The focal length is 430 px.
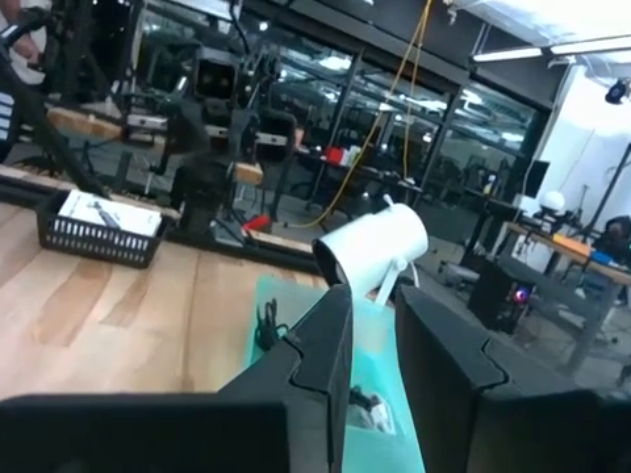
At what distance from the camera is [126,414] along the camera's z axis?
35mm

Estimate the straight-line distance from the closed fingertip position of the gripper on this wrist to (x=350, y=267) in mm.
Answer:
486

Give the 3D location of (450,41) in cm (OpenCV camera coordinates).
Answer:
(136.3, -197.3, 422.2)

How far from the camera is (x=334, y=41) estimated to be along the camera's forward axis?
409.9 cm

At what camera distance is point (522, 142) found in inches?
176.25

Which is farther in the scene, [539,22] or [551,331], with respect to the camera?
[539,22]

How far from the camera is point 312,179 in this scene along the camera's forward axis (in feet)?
13.50

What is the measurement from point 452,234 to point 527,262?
111.3 cm

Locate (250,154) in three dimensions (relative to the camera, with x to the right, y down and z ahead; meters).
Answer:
(-0.078, -0.100, 0.527)

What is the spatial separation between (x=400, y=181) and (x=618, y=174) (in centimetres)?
206.3

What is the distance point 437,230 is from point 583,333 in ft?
5.97

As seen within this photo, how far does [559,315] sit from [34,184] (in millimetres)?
3647

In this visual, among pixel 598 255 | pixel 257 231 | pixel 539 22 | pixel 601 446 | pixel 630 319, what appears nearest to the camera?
pixel 601 446

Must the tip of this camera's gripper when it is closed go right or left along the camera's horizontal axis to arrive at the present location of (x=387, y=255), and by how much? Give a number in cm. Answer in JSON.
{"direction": "right", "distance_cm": 8.7}

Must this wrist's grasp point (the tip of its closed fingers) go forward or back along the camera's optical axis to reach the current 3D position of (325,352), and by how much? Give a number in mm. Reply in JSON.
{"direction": "back", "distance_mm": 39}

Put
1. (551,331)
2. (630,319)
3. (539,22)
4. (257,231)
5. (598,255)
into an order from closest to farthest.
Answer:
(257,231) < (598,255) < (630,319) < (551,331) < (539,22)

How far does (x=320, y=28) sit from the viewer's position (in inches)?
159.70

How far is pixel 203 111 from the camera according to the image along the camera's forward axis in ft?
1.62

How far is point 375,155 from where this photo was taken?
4.36 meters

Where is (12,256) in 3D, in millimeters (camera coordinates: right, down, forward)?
(-346, 23, 508)

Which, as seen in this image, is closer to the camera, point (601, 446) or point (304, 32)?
point (601, 446)

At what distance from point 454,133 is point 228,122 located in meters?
4.32

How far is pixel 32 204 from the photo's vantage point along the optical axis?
65.7 cm

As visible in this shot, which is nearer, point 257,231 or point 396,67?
point 257,231

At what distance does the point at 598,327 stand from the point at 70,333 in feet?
10.87

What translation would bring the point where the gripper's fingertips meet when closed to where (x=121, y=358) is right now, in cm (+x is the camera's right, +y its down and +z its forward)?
(-19.5, 9.4, 29.5)

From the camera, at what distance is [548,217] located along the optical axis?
329.9cm
